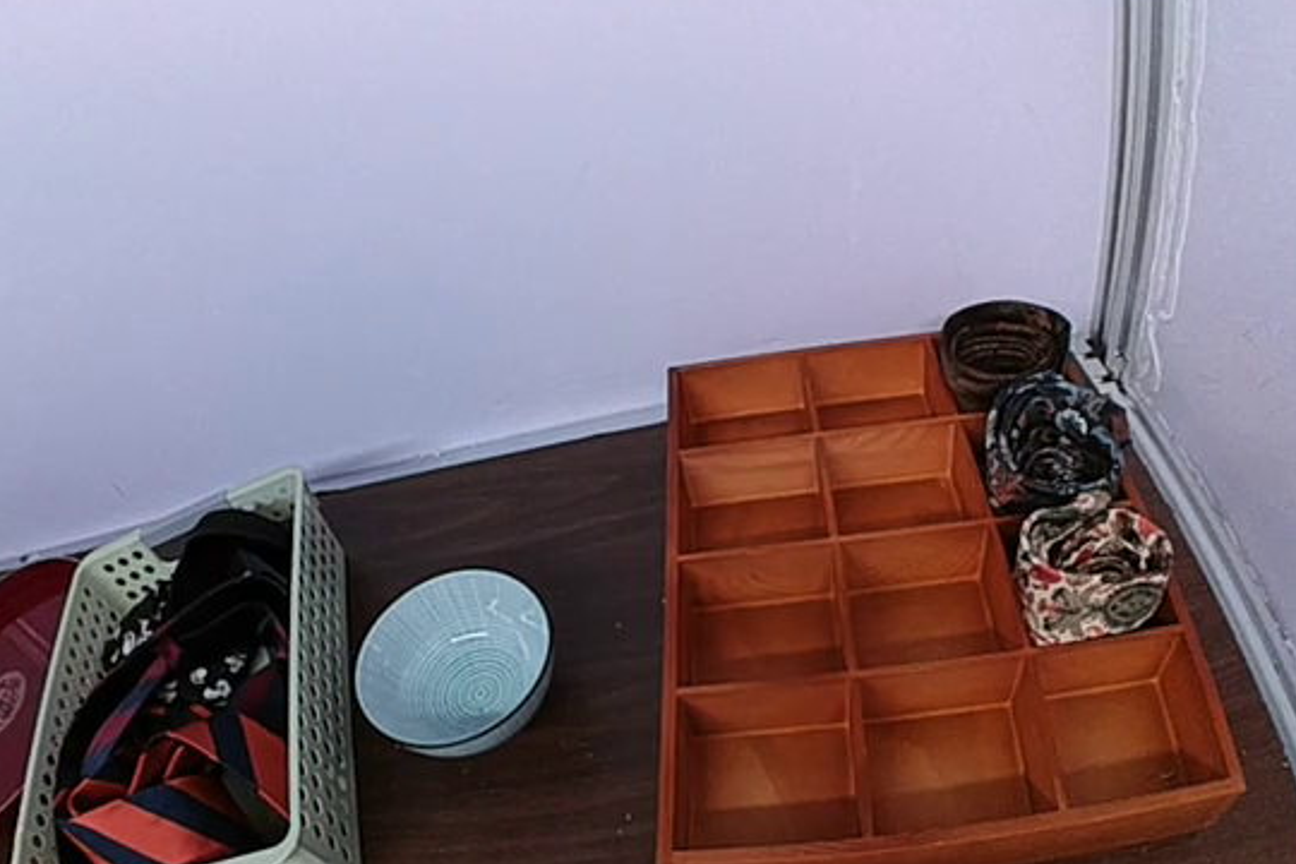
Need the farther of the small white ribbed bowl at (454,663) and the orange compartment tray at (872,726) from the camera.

The small white ribbed bowl.

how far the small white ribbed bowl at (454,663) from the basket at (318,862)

Around 14.5 cm.

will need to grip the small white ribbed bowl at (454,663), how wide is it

Around 10.7 cm.

